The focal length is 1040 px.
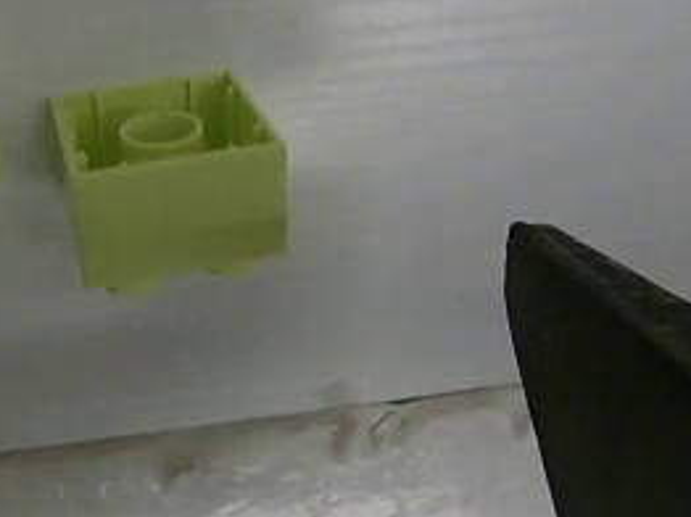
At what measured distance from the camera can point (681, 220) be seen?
0.227 m

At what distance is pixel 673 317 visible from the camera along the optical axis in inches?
4.26

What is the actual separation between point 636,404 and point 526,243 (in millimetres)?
42

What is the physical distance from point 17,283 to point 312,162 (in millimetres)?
57

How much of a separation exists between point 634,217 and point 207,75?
0.099m

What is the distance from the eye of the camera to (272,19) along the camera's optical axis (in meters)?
0.171

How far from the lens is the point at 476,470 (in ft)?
0.791

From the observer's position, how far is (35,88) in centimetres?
16.3

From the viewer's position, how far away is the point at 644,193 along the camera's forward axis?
22.0cm

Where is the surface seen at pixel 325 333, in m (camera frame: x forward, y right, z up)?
(0.210, -0.004, -0.015)

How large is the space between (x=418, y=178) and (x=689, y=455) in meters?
0.108

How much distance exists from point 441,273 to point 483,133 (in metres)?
0.031

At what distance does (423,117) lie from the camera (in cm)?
19.2

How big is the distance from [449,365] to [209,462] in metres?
0.054

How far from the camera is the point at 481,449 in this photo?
0.239 meters

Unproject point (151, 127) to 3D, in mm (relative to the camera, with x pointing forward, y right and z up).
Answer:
(160, -31, 21)

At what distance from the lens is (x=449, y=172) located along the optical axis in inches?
7.87

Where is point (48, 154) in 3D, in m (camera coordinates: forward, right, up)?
(0.169, -0.050, 0.017)
